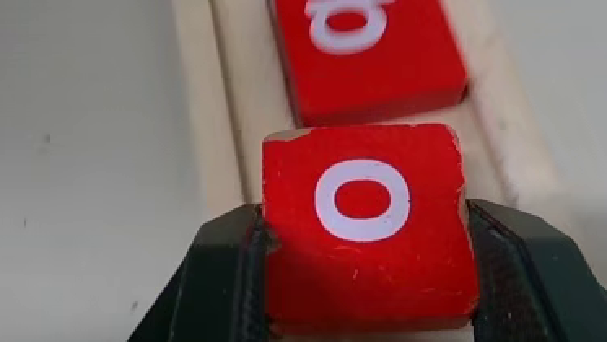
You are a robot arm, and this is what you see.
Question: How wide should I open the fingers to get around the red letter block at (363, 201)?
(a) 6 centimetres
(b) 3 centimetres
(c) 1 centimetre
Answer: b

